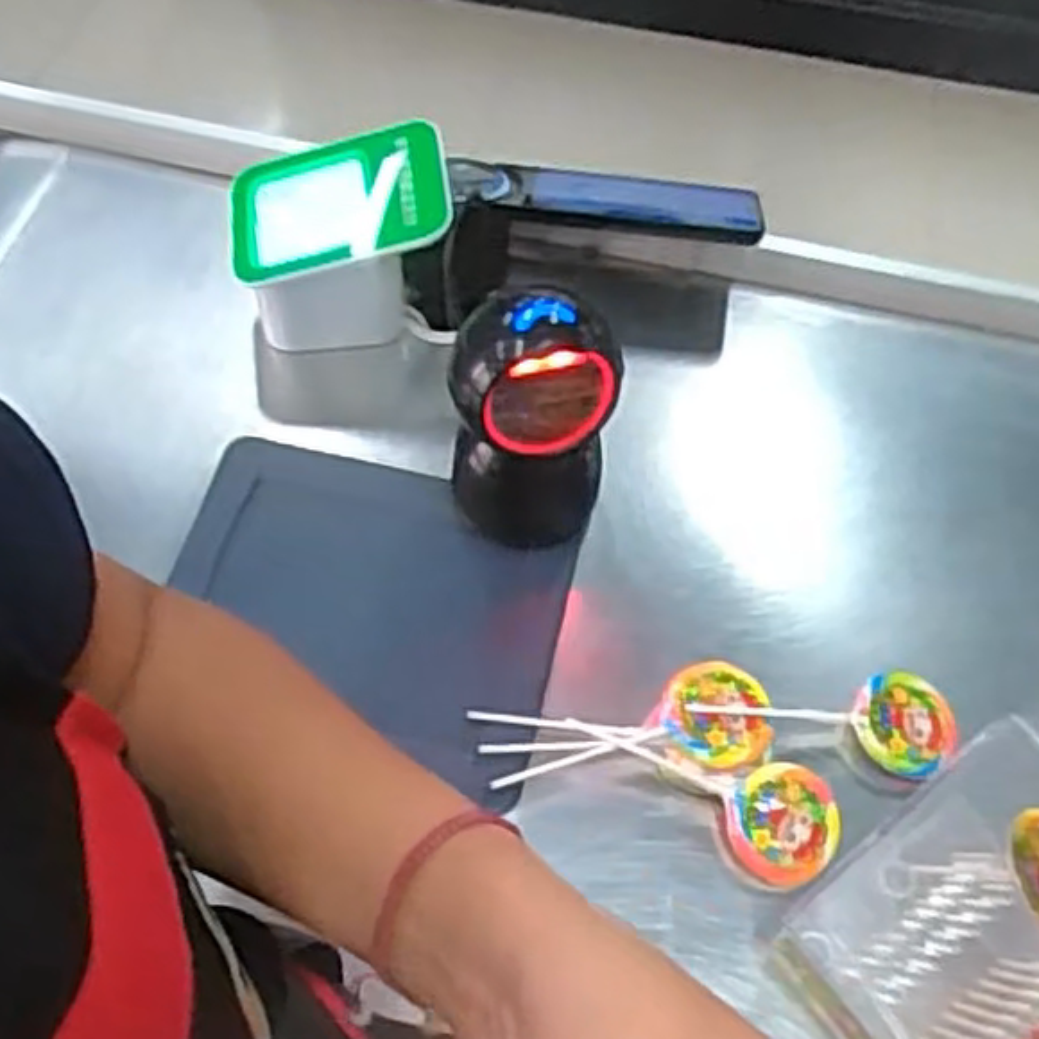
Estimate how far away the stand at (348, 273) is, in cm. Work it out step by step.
Opposite edges: (368, 131), (368, 429)
Physical span ≈ 19.3 cm
Span in pixels = 429 − 131 = 298 px
Focal length ≈ 1180 px
Depth = focal length × physical span ÷ span in pixels = 1180 × 19.3 ÷ 298 = 76.4 cm
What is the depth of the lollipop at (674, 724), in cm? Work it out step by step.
Opposite edges: (479, 752), (767, 694)
Physical span ≈ 16.1 cm
Span in pixels = √((767 − 479)² + (752 − 694)²) = 294 px
Depth = focal length × physical span ÷ span in pixels = 1180 × 16.1 ÷ 294 = 64.6 cm
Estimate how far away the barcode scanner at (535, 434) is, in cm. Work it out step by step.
Opposite edges: (556, 289), (500, 543)
Physical span ≈ 14.9 cm
Span in pixels = √((556 − 500)² + (543 − 289)²) = 260 px
Depth = focal length × physical span ÷ span in pixels = 1180 × 14.9 ÷ 260 = 67.6 cm
